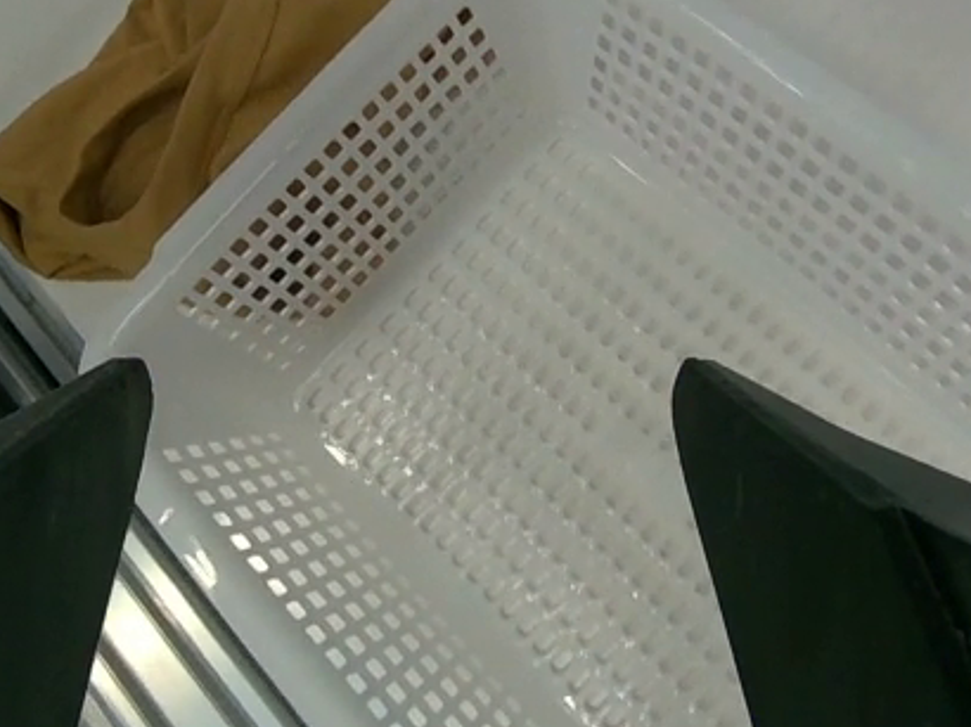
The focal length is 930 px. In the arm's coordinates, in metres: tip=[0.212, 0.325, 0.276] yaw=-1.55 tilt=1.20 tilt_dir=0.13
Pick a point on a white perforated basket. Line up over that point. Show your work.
White perforated basket: at (560, 181)
Spot straight below the gripper: (576, 491)
Error right in the picture ~ 0.001 m
Error up in the picture ~ 0.136 m
Picture right, in the arm's axes = (cos(yaw), sin(yaw)) = (cos(-1.55), sin(-1.55)) = (0.021, -1.000)
Picture up, in the arm's axes = (-sin(yaw), cos(yaw)) = (1.000, 0.021)
Move = error right * picture right + error up * picture up = 0.001 * (0.021, -1.000) + 0.136 * (1.000, 0.021) = (0.136, 0.002) m
New position = tip + move = (0.212, 0.325) + (0.136, 0.002) = (0.348, 0.327) m
Length of the move = sqrt(0.136**2 + 0.002**2) = 0.136 m
Lined up already (within 0.02 m)? 0.136 >= 0.02, so no
